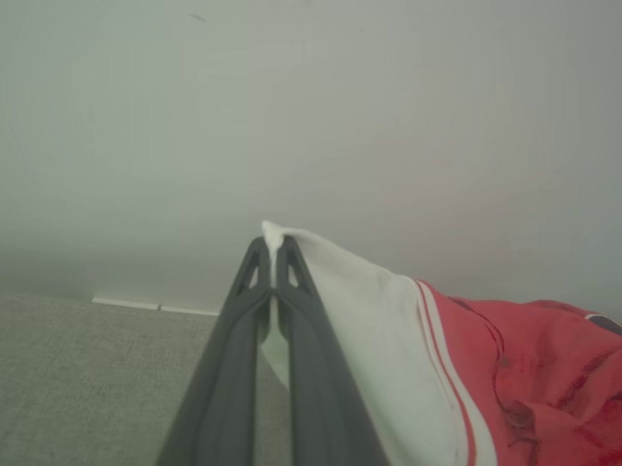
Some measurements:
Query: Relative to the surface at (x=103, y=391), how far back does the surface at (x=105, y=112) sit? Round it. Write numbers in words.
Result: eleven centimetres
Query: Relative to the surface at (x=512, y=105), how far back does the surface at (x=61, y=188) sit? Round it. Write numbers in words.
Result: five centimetres
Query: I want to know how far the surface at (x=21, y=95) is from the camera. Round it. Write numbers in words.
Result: twenty-six centimetres
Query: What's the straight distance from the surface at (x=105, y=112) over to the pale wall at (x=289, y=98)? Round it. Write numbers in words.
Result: seventeen centimetres
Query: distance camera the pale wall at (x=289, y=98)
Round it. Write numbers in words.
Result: twenty-six centimetres
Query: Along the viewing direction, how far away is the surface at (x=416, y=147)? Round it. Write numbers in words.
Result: twenty-nine centimetres
